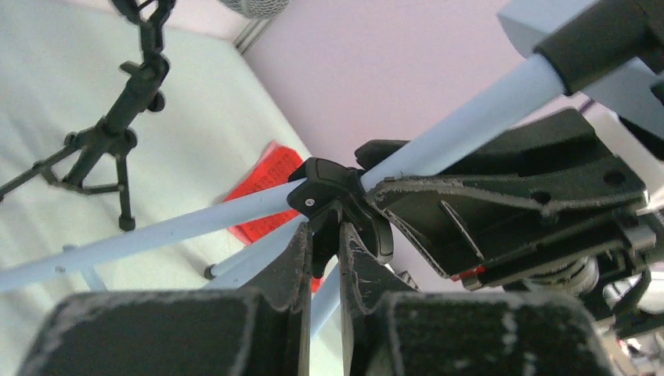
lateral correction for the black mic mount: Left 20 cm.
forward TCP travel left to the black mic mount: 15 cm.
